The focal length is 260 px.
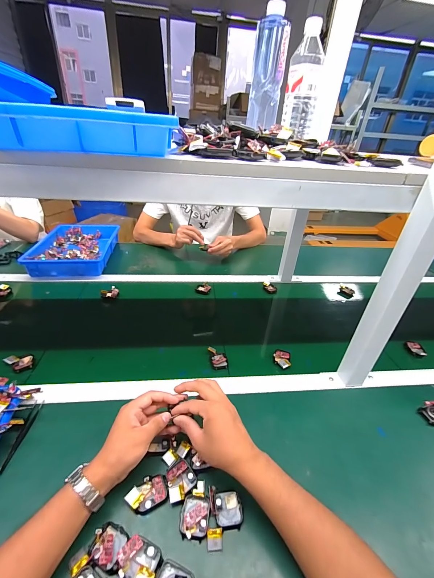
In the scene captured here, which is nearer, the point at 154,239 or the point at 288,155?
the point at 288,155

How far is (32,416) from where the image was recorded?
1.466 feet

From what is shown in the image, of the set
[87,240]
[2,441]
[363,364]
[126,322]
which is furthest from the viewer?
[87,240]

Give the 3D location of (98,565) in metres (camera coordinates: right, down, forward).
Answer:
(-0.141, 0.328, 0.308)

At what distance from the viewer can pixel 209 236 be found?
1.205 metres

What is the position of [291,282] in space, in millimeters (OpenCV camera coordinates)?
(254, -23, 884)

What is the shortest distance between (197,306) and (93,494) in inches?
40.25

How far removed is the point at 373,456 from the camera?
439 millimetres

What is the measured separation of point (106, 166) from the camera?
1.035 feet

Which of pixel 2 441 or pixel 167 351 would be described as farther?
pixel 167 351

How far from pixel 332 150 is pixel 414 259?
20.6 cm

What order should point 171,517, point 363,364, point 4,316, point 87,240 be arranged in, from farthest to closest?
1. point 4,316
2. point 87,240
3. point 363,364
4. point 171,517

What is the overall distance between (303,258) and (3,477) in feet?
8.021

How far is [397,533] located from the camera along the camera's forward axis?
0.353 meters

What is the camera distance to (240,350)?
0.625 meters

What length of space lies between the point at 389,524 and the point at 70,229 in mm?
1214

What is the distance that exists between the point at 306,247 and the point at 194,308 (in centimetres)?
157.5

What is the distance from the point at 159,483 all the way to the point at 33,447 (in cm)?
21.7

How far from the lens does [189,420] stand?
1.271ft

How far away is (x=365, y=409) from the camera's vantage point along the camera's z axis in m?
0.508

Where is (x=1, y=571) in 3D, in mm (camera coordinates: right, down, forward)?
(-216, 284, 261)

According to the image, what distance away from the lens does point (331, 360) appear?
0.628 meters

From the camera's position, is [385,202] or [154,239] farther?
[154,239]
